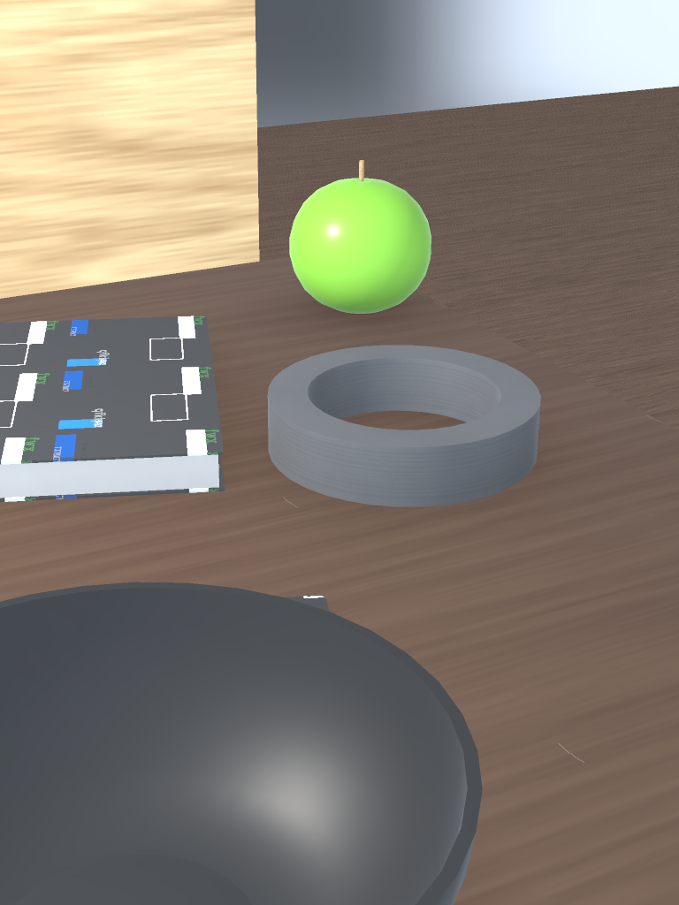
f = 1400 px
<question>Which one is less deep in the scene, point 21,604 or point 154,576?</question>
<answer>Should be point 21,604.</answer>
<question>Estimate the camera's range to point 630,188.</question>
<answer>Its depth is about 445.2 cm.</answer>
<question>Give the depth of point 484,798 relative to the camera.</question>
<answer>Roughly 36.2 cm.</answer>
